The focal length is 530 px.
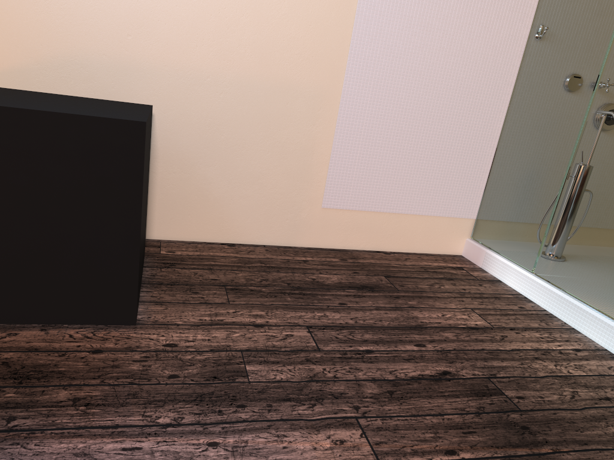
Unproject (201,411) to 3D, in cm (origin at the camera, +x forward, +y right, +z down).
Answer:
(159, -32, 48)

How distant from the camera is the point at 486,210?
340 centimetres

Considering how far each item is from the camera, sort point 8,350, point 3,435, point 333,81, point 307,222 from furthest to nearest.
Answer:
point 307,222
point 333,81
point 8,350
point 3,435

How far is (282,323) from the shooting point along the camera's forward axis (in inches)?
87.7

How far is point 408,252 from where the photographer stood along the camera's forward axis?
11.4 ft

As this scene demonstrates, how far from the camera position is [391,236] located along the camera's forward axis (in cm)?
341

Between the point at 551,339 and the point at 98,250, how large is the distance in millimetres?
1982

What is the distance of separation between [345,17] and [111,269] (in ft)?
6.17

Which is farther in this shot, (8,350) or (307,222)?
(307,222)

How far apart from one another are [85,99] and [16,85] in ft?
1.84

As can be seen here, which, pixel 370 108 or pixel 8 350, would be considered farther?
pixel 370 108

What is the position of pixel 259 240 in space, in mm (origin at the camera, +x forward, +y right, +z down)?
(3210, -284, -65)

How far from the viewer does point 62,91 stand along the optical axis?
2.67m

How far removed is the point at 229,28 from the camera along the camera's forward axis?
276 centimetres

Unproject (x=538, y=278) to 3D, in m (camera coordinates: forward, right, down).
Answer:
(2.88, 1.26, 0.15)

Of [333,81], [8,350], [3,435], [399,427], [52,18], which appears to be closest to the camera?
[3,435]

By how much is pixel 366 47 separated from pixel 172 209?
1412 millimetres

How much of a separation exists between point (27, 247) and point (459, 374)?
1.62 meters

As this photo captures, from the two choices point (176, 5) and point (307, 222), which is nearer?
point (176, 5)

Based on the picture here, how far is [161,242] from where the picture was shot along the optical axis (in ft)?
9.91

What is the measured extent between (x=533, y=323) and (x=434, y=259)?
3.03 feet

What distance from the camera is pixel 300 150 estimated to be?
3.06 metres

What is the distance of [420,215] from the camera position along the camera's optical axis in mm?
3403
